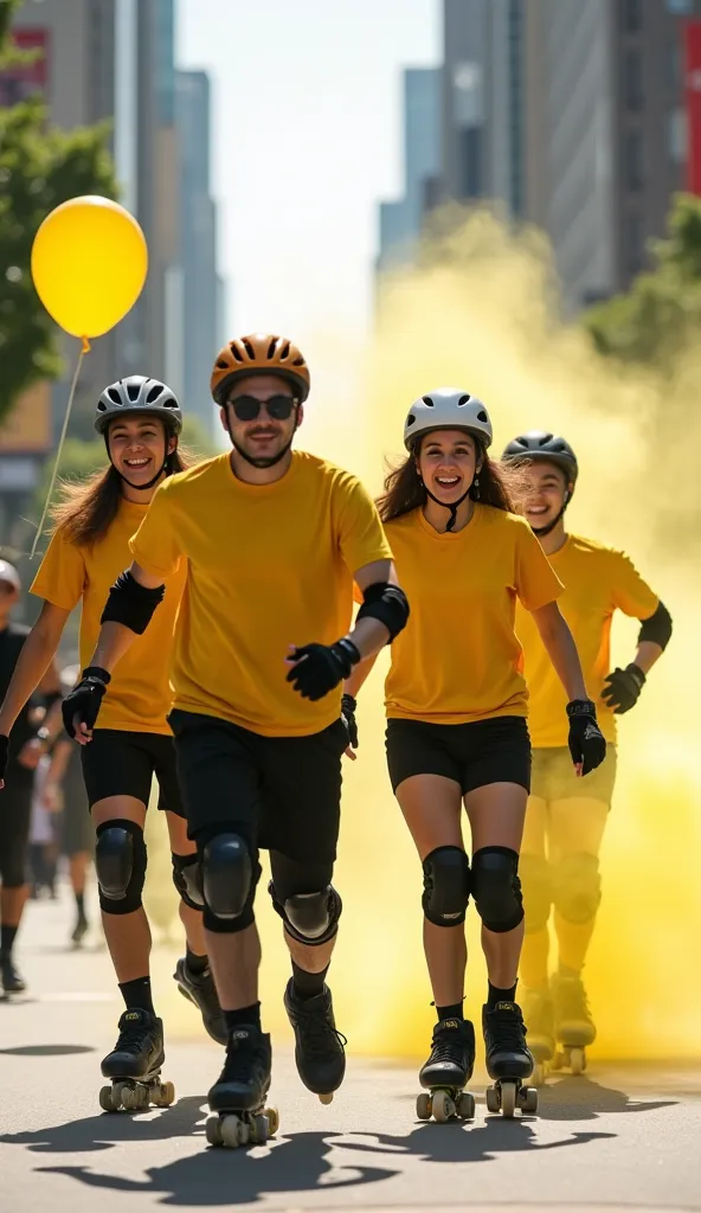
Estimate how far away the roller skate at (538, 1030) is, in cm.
1556.2
